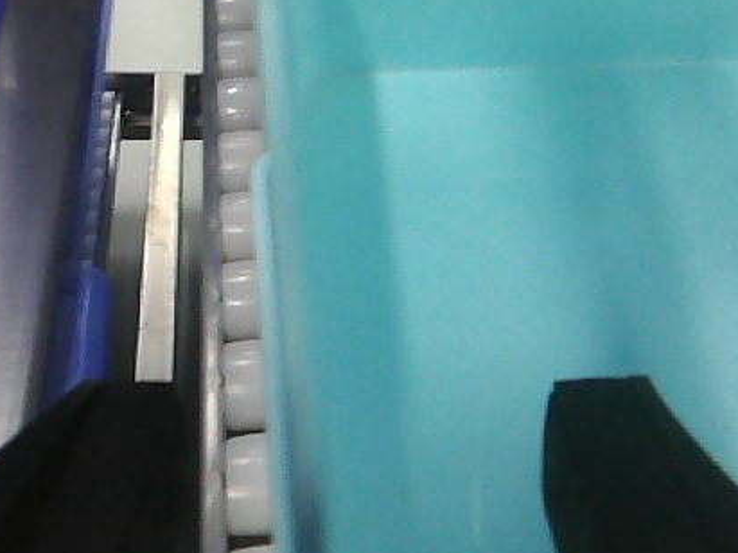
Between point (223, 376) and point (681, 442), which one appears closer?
point (681, 442)

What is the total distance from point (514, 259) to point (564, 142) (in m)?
0.038

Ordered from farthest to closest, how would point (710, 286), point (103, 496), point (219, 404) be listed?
1. point (219, 404)
2. point (710, 286)
3. point (103, 496)

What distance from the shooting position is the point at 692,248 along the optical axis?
0.237 metres

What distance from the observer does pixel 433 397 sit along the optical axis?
236mm

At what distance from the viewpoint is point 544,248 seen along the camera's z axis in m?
0.236

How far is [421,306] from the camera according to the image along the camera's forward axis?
241 millimetres

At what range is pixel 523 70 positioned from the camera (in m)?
0.254

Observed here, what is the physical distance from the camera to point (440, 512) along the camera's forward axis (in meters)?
0.234

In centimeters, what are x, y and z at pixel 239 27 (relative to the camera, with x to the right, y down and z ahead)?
(-6.4, -12.3, 42.9)

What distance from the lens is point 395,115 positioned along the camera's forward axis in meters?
0.262

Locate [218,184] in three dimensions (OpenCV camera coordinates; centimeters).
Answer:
(-6.0, -3.7, 34.8)

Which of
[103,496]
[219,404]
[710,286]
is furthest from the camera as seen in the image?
[219,404]

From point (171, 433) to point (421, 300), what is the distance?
0.140m

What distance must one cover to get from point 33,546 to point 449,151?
0.599 ft

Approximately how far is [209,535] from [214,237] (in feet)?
0.350

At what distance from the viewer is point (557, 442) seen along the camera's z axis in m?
0.109

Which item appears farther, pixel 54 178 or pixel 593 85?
pixel 54 178

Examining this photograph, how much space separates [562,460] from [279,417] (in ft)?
0.218

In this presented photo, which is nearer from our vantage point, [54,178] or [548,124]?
[548,124]

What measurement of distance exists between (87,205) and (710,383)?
235 mm

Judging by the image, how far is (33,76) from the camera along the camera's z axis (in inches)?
14.52

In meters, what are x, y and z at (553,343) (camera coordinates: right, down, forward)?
(0.047, 0.017, 0.228)
